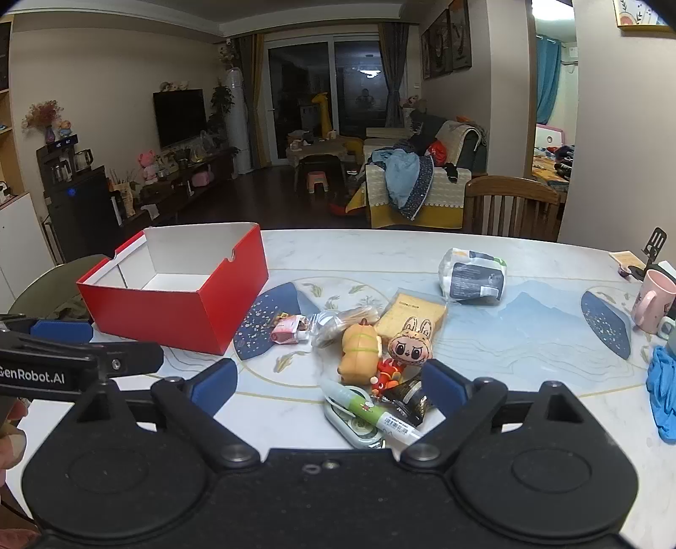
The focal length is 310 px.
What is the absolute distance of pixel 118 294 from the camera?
385 millimetres

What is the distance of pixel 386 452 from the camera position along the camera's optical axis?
0.189 ft

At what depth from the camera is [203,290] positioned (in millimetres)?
365

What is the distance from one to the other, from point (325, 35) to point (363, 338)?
5.19 metres

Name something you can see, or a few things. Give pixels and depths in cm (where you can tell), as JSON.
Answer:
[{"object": "pink mug", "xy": [653, 306]}, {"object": "pink packet", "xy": [290, 330], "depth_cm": 41.5}, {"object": "grey bag", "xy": [473, 275], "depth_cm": 46.8}, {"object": "yellow plush", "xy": [359, 349], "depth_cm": 35.1}, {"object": "pale green case", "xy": [359, 422], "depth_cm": 30.4}, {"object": "wooden chair", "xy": [511, 207]}]

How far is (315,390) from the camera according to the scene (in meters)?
0.36

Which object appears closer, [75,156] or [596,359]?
[596,359]

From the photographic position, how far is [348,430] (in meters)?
0.30

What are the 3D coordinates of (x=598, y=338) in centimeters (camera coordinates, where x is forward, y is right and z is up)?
(37.2, 43.6, -8.2)

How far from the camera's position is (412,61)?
371.7 cm

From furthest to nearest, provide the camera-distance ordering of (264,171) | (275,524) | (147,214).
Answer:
(264,171) → (147,214) → (275,524)

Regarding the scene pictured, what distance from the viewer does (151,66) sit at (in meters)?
2.44

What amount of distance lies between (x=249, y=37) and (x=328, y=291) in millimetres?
5154

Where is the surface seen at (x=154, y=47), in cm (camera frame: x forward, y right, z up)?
(237.4, -204.9, 279.8)

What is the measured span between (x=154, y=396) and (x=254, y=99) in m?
5.22

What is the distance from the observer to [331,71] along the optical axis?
13.269 feet

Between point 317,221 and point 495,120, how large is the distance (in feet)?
5.56

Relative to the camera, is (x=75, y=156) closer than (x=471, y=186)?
No
